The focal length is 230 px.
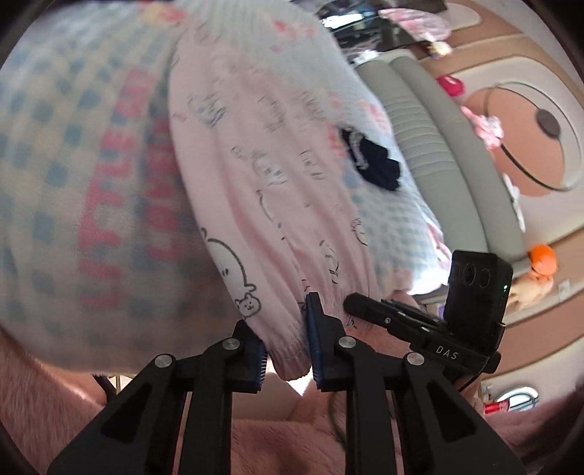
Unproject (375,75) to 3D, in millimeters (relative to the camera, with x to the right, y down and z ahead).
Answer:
(556, -1061, 1047)

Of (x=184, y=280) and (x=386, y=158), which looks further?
(x=386, y=158)

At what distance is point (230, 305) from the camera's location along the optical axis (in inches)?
5.80

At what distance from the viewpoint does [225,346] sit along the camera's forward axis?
0.08 m

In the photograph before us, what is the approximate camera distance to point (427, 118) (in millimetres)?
876

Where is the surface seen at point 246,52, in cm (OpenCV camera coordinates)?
(-6.5, -30.8, 26.3)

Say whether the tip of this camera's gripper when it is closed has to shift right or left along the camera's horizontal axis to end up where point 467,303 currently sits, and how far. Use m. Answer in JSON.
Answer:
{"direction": "right", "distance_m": 0.141}

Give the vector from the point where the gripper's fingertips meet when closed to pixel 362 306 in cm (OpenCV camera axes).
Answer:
(6.2, 1.6, 4.2)

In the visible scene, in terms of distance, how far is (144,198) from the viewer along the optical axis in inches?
4.69

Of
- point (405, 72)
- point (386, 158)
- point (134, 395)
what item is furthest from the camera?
point (405, 72)

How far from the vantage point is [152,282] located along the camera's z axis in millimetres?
115

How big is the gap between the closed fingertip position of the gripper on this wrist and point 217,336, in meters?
0.06

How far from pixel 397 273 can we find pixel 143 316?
1.447ft

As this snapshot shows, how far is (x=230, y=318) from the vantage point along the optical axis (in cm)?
14.6

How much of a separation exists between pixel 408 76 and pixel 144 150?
5.049 ft

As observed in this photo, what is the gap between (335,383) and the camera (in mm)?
68

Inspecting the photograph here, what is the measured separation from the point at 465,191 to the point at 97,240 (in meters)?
1.16

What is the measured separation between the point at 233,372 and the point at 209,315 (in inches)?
2.90

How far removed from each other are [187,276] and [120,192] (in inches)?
2.71

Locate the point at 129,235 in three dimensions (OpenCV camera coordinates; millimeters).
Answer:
(-91, -5, 108)

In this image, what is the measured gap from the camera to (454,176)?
0.79 metres

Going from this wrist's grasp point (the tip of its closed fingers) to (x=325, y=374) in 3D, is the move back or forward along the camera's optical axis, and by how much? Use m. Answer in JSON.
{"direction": "back", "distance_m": 0.061}

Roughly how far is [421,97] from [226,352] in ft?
4.72

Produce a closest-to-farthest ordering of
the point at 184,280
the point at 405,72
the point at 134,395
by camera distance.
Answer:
the point at 134,395 < the point at 184,280 < the point at 405,72

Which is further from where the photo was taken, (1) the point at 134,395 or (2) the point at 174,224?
(2) the point at 174,224

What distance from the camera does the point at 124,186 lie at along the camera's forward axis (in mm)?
110

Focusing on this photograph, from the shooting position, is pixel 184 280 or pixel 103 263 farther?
pixel 184 280
